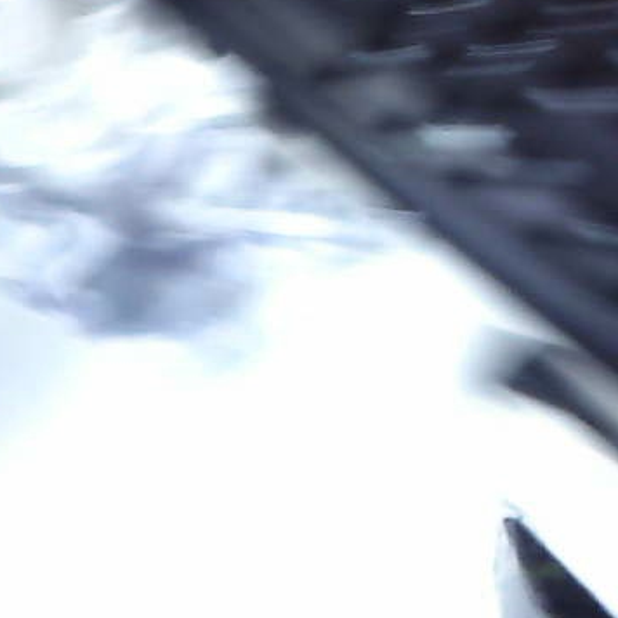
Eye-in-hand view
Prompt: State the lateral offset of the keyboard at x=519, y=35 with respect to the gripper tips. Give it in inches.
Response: Right by 2.7 inches

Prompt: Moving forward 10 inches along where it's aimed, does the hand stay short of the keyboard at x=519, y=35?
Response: No

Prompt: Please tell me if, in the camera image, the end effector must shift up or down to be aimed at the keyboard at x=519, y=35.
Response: Up

